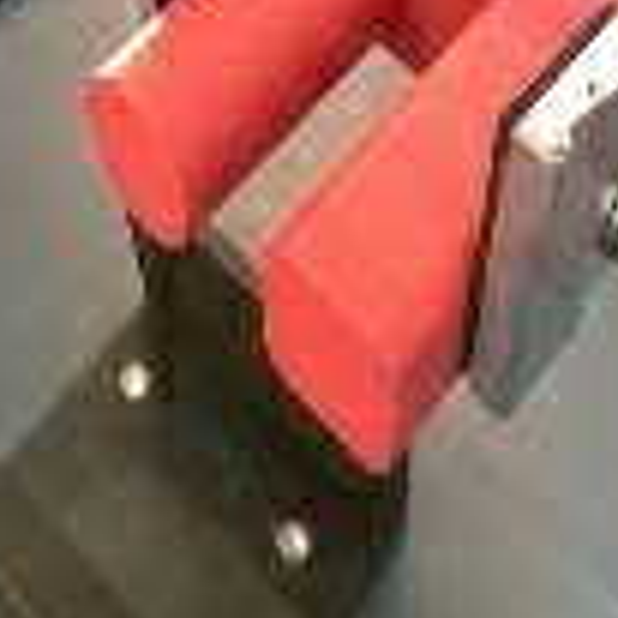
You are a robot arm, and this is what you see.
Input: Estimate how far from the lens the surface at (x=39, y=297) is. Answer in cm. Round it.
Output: 37 centimetres
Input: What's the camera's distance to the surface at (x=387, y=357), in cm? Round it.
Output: 12 centimetres
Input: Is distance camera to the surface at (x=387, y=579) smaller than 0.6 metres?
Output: yes
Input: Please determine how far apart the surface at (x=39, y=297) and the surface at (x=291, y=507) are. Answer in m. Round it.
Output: 0.13 metres
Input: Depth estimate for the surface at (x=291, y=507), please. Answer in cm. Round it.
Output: 31 centimetres
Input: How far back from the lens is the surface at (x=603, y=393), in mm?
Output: 332 millimetres
